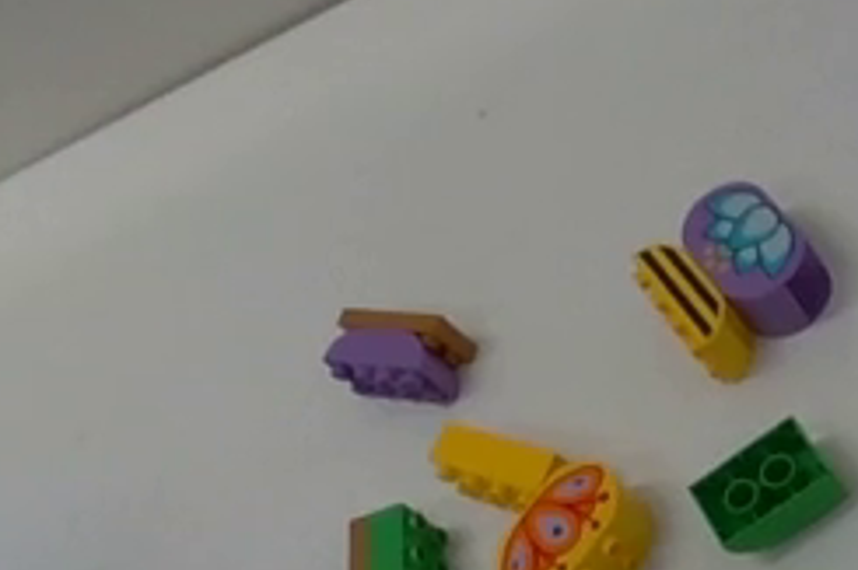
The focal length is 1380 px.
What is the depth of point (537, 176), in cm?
67.7
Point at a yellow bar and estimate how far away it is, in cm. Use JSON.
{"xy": [488, 463], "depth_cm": 57.3}
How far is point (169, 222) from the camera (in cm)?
85.3
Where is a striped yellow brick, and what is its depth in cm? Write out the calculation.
Position in the image: (688, 309)
Edge pixels: (648, 250), (748, 375)
Apparent size = sqrt((748 - 648)^2 + (375 - 250)^2) = 160 px
Actual size: about 6.7 cm
Distance = focal length * actual size / apparent size = 1380 * 6.7 / 160 = 57.8 cm
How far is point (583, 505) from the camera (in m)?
0.535
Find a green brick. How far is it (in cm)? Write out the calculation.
Position in the image: (772, 487)
Edge pixels: (716, 530), (825, 454)
Apparent size = sqrt((825 - 716)^2 + (530 - 454)^2) = 133 px
Actual size: about 4.9 cm
Distance = focal length * actual size / apparent size = 1380 * 4.9 / 133 = 50.8 cm
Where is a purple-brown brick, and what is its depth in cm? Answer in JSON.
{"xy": [397, 354], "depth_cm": 63.3}
